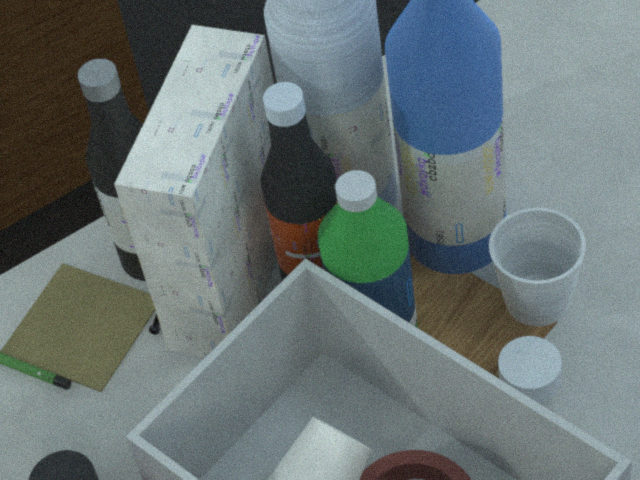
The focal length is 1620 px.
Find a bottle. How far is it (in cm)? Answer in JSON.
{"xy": [368, 245], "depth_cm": 122.3}
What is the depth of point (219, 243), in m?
1.252
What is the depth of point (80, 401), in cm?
134.1
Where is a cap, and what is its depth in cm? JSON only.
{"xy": [531, 367], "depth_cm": 128.5}
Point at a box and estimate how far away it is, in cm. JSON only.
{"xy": [203, 189], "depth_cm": 119.7}
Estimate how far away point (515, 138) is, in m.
1.466
